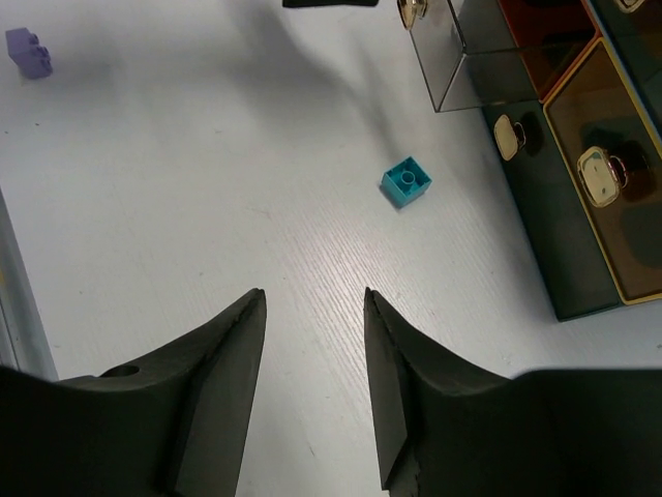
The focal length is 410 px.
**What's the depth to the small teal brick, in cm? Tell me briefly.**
About 38.2 cm from the camera.

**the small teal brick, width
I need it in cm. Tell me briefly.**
Looks like 3.9 cm.

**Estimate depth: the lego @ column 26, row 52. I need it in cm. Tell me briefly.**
38.5 cm or so.

